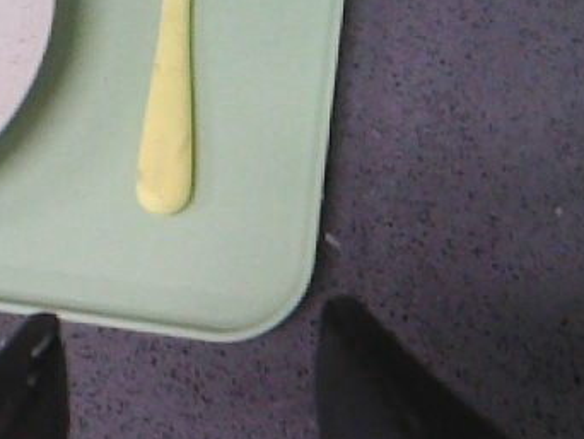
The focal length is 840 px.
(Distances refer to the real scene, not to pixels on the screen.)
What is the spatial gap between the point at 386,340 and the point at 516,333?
24.2 centimetres

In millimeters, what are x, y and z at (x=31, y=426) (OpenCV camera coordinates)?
(-28, 22, 90)

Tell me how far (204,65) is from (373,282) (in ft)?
0.37

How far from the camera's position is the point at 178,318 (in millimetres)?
325

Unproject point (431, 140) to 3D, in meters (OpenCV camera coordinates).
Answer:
(0.056, -0.032, 0.352)

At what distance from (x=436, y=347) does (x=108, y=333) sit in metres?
0.12

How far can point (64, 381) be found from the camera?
0.343 ft

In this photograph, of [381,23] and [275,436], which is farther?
[381,23]

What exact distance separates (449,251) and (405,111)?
60 millimetres

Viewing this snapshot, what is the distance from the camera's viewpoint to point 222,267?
0.33 m

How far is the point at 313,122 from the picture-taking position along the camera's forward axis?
34.5 cm

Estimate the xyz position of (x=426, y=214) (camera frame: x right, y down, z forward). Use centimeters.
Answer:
(5.2, -0.2, 34.4)

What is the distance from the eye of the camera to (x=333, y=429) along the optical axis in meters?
0.11

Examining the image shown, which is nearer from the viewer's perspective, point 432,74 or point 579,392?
point 579,392

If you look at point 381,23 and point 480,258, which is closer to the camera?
point 480,258

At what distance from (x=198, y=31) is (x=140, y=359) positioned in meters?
0.14

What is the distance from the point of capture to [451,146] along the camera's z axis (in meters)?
0.35

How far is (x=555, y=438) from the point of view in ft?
1.07

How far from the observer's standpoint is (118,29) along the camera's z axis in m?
0.36

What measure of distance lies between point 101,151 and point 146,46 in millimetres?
51

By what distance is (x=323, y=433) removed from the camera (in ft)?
0.38
